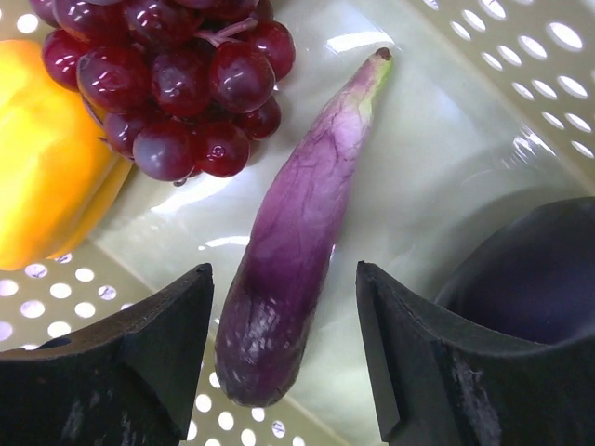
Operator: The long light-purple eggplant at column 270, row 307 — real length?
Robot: 132mm
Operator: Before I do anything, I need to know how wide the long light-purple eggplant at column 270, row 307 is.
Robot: 32mm
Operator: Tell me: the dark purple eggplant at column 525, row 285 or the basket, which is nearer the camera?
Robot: the dark purple eggplant
